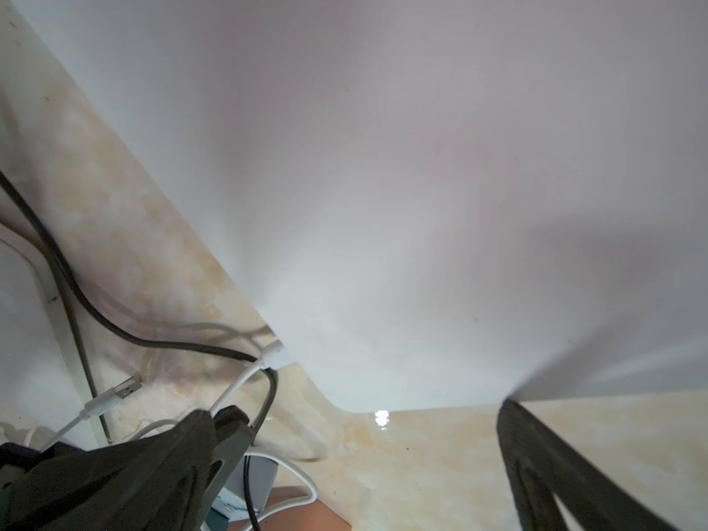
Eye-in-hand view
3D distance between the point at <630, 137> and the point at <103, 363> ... 29.8cm
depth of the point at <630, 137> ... 5.5cm
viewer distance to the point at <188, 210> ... 10.1cm
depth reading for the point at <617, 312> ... 7.3cm
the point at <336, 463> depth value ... 18.7cm
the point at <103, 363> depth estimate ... 21.8cm
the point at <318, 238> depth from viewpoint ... 9.0cm
